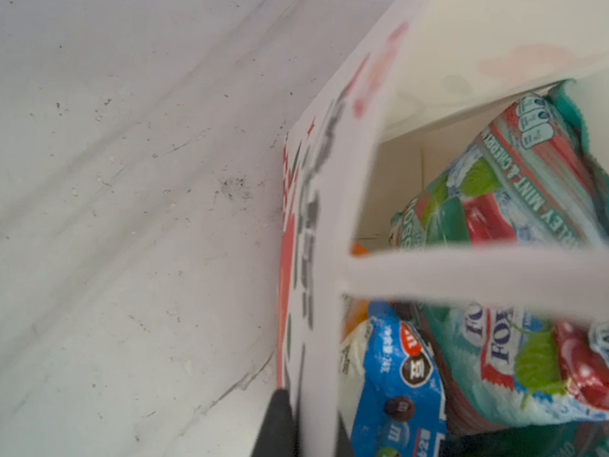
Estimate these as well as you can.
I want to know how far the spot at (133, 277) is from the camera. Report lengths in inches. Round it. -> approximately 13 inches
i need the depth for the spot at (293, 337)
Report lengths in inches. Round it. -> approximately 4 inches
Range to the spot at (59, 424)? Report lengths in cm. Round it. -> approximately 31 centimeters
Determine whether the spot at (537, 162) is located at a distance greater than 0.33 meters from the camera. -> nope
